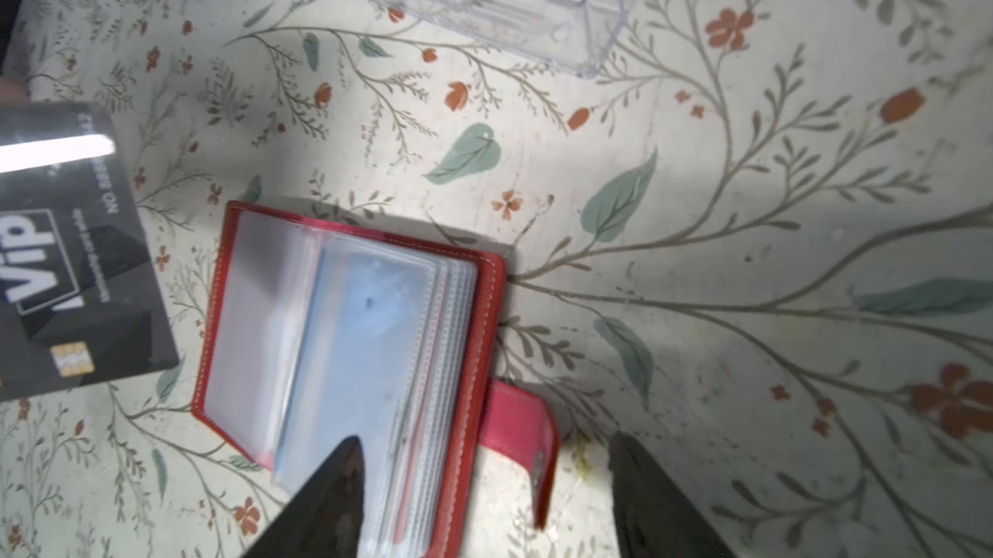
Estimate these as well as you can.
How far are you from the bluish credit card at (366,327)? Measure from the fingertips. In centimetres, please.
7.7 centimetres

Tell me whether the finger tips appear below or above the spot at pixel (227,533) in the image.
above

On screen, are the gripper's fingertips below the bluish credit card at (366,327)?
yes

